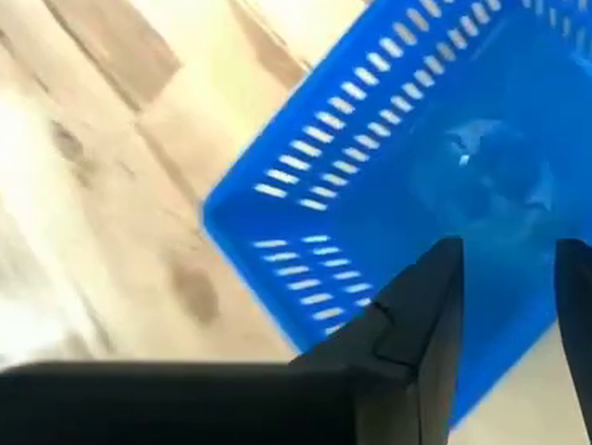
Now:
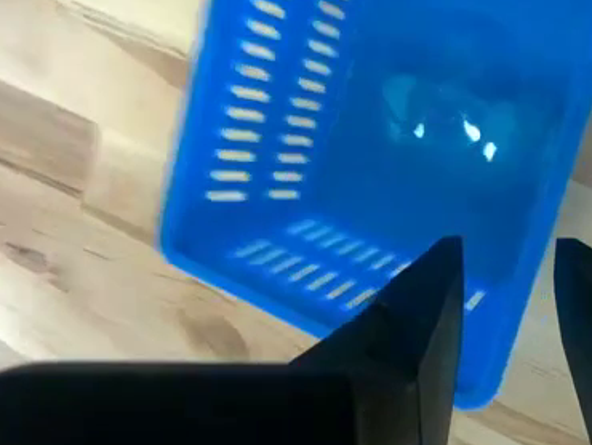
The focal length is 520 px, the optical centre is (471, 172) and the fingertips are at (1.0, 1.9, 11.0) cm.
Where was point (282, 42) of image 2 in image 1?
[374, 89]
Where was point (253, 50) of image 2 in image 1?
[349, 88]
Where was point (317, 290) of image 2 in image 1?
[309, 305]
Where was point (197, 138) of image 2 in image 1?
[273, 140]
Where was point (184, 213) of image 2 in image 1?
[233, 193]
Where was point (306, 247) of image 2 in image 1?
[312, 259]
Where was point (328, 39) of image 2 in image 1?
[410, 99]
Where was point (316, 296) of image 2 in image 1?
[306, 311]
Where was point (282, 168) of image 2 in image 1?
[323, 185]
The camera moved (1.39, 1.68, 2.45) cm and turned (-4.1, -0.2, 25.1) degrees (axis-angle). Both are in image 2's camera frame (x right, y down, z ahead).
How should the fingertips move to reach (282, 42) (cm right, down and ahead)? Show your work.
Same point in image 1: (374, 89)
Lens distortion: small
With the camera's turn undone = (374, 89) rotated by (4.1, 0.2, -25.1) degrees = (340, 101)
Shift in y = 101 − 42 = 59 px
Pixels from centre = 101 − 172 = -71 px
Depth = (focal length × move down − pixels from centre × move ahead) / shift = (520 × 1.68 − (-71) × 2.45) / 59 = (873.6 − (-173.95)) / 59 = 1047.55 / 59 = 17.8 cm
Right of the camera = (x − centre x) × depth / focal length = (282 − 471) × 17.8 / 520 = -6.5 cm
Down from the camera = (y − centre y) × depth / focal length = (42 − 172) × 17.8 / 520 = -4.5 cm
Offset = (right, down, depth) − fingertips = (-6.5, -4.5, 17.8) − (1.0, 1.9, 11.0) = (-7.5, -6.4, 6.8) cm
Is that point where the fingertips would close? no
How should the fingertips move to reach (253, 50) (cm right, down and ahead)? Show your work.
Same point in image 1: (349, 88)
Lens distortion: small
With the camera's turn undone = (349, 88) rotated by (4.1, 0.2, -25.1) degrees = (317, 111)
Shift in x = 317 − 253 = 64 px
Pixels from centre = 317 − 471 = -154 px
Depth = (focal length × move right − pixels from centre × move ahead) / shift = (520 × 1.39 − (-154) × 2.45) / 64 = (722.8 − (-377.3)) / 64 = 1100.1 / 64 = 17.2 cm
Right of the camera = (x − centre x) × depth / focal length = (253 − 471) × 17.2 / 520 = -7.2 cm
Down from the camera = (y − centre y) × depth / focal length = (50 − 172) × 17.2 / 520 = -4.0 cm
Offset = (right, down, depth) − fingertips = (-7.2, -4.0, 17.2) − (1.0, 1.9, 11.0) = (-8.2, -5.9, 6.2) cm
Is that point where the fingertips would close? no
